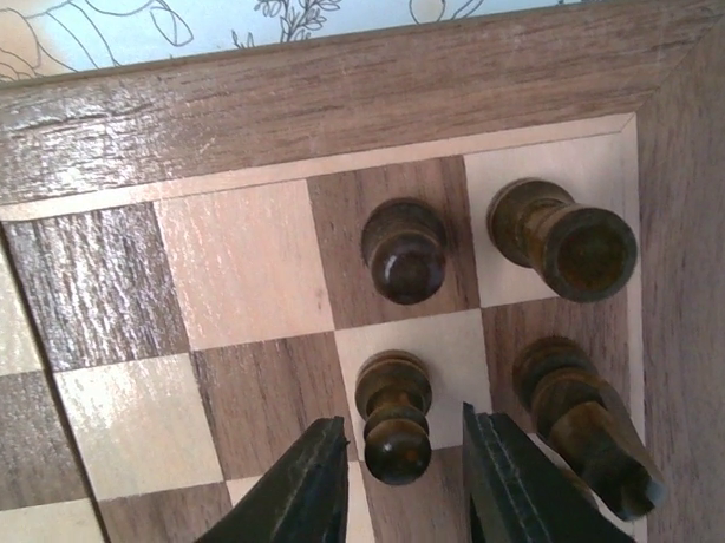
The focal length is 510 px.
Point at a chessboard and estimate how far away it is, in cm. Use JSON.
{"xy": [151, 318], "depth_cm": 10.1}
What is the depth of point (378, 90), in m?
0.092
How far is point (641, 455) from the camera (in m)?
0.076
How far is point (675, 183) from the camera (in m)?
0.098
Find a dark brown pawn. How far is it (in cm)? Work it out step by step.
Location: (391, 388)
Edges: (363, 417), (425, 417)
Apparent size = 425 - 363 = 62 px
Physical size ~ 1.1 cm
Depth = focal length * physical size / apparent size = 510 * 1.1 / 62 = 9.0 cm
